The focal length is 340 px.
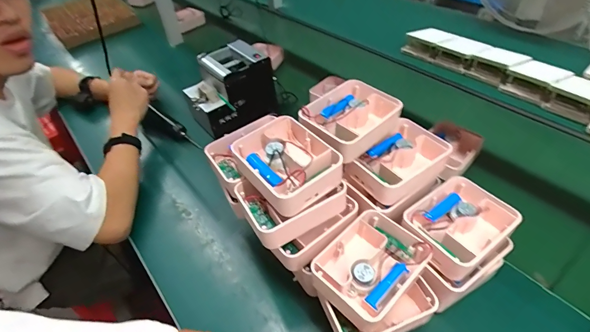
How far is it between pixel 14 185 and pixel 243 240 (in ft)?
1.195

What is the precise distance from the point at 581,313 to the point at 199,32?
1.291m

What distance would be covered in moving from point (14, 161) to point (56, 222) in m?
0.109

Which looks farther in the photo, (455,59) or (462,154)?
(455,59)

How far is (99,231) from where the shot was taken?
0.550 meters

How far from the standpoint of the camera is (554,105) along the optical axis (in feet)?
2.566

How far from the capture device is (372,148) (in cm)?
49.0

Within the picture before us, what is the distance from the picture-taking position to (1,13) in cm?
45.7

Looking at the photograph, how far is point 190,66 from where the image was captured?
1206 mm

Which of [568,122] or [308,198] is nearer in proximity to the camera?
[308,198]

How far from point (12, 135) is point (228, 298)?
40.4 centimetres

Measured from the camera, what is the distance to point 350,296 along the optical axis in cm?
40.5

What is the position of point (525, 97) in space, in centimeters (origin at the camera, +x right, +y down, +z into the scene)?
(56.1, -16.7, 82.9)

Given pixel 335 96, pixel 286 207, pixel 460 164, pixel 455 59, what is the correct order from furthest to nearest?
pixel 455 59, pixel 460 164, pixel 335 96, pixel 286 207

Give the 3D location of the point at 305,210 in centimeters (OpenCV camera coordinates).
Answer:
(1.3, 5.4, 41.0)

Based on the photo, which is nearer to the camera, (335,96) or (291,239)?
(291,239)

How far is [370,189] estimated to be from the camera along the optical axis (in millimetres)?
463

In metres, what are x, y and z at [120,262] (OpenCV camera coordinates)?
(-0.400, 0.220, 0.766)

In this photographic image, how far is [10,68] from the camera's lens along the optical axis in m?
0.537

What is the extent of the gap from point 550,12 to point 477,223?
1054mm

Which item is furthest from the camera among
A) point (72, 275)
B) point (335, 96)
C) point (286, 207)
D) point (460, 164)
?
point (72, 275)

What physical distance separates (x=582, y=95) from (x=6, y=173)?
110.3cm

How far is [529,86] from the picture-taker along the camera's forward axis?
0.822 metres
